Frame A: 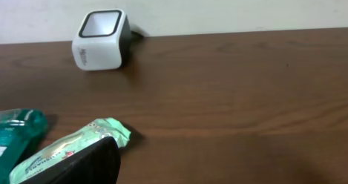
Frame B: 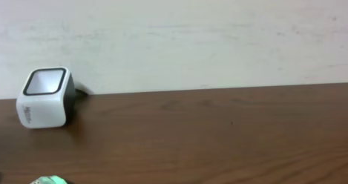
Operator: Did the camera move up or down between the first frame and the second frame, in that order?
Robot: up
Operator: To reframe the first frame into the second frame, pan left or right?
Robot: right
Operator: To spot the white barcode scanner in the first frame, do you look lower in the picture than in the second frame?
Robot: no
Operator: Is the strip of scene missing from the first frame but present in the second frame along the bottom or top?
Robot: top
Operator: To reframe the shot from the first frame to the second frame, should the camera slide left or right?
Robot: right
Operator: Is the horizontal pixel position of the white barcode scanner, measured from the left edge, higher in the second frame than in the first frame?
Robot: no
